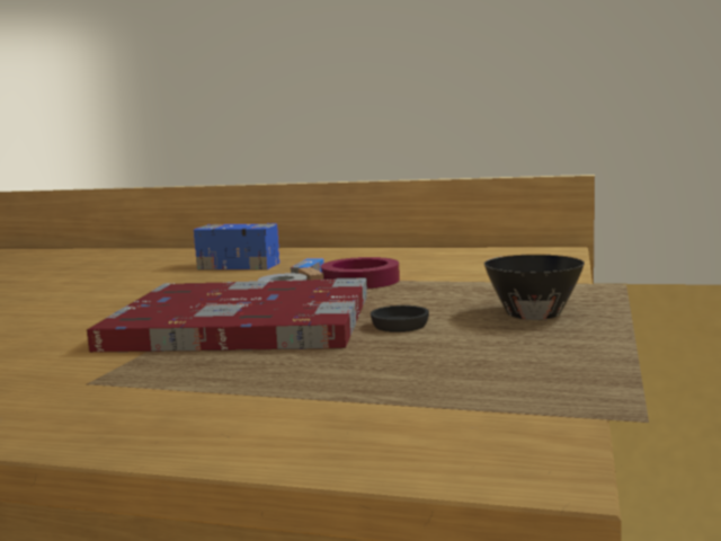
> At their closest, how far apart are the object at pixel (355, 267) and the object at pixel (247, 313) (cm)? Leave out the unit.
4.5
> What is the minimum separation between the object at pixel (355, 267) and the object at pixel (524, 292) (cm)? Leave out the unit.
17.8
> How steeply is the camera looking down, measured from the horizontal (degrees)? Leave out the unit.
11
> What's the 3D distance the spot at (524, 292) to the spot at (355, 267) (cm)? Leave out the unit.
33.7
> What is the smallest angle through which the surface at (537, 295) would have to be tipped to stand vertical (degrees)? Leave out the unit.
25
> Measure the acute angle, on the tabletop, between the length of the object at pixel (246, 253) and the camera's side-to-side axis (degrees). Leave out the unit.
15
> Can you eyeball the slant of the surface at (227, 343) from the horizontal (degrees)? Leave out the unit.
90
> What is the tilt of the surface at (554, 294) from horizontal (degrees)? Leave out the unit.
65
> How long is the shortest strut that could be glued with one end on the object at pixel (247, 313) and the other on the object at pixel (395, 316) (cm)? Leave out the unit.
1.7
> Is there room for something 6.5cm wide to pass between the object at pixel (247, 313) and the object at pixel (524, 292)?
yes
